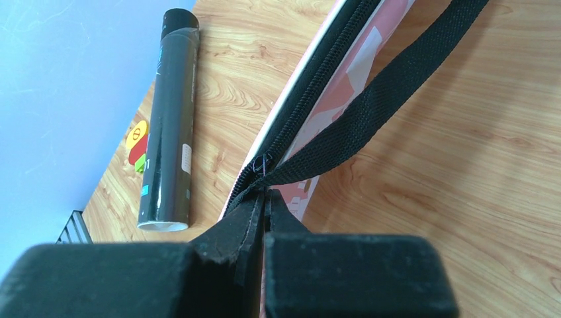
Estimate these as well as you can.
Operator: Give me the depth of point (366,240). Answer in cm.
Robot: 3.5 cm.
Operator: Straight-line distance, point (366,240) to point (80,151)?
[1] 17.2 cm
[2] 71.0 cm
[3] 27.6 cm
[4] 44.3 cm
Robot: [2]
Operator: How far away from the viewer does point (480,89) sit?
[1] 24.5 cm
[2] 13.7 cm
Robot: [1]
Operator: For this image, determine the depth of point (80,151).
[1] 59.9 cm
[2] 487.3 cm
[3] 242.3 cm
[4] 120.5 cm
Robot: [1]
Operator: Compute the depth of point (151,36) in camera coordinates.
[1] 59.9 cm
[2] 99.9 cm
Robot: [1]
